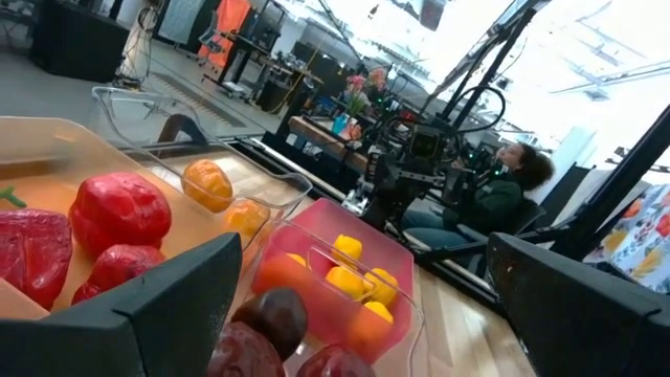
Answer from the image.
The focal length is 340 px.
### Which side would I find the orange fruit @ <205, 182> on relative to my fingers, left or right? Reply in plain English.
Left, I think.

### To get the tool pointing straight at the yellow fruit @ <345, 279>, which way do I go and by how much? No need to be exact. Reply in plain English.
Correction is 0 centimeters to the left and 19 centimeters down.

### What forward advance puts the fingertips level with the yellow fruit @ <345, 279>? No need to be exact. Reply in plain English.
Roughly 26 centimeters.

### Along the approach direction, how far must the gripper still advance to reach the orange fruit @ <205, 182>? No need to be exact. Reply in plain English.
Approx. 33 centimeters.

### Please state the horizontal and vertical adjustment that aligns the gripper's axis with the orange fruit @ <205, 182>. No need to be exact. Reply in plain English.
To center the orange fruit @ <205, 182> on the tool axis, the gripper moves 18 centimeters to the left and 9 centimeters down.

